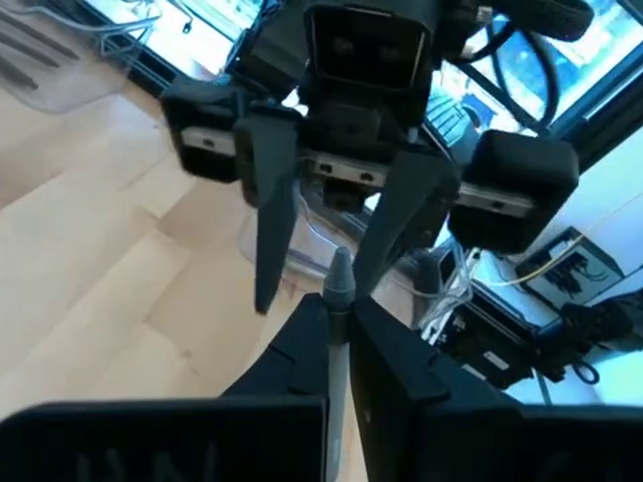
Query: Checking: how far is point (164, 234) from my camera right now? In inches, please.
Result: 16.5
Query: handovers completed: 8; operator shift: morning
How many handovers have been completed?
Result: 8 handovers have been completed.
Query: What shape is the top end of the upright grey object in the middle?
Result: tapered, like a cone
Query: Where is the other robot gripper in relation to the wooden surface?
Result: The other gripper is above the wooden surface.
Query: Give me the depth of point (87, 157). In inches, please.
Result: 16.8
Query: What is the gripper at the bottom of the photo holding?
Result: a thin grey pencil-like stick
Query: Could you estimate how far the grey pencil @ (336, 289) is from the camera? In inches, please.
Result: 4.0
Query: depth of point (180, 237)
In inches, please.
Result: 16.9
